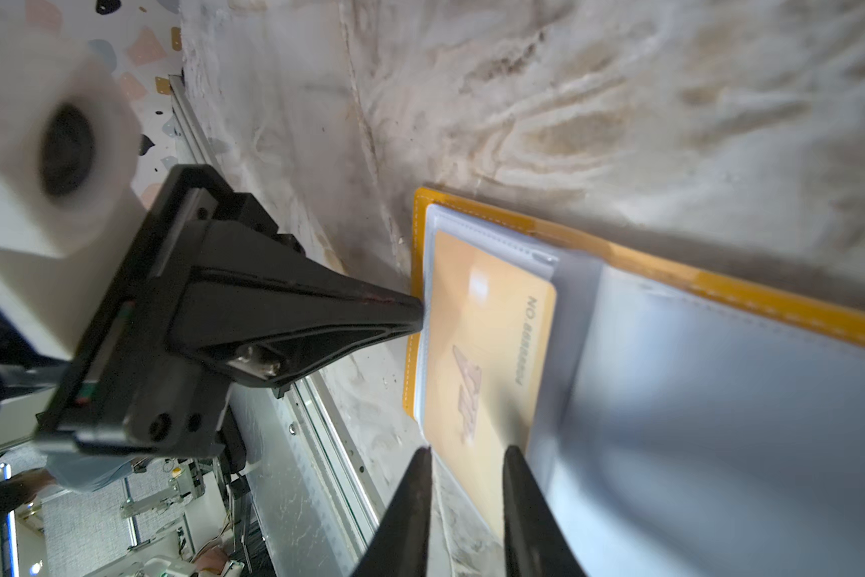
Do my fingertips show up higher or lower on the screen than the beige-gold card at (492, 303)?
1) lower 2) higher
1
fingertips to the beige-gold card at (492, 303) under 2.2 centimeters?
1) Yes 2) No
2
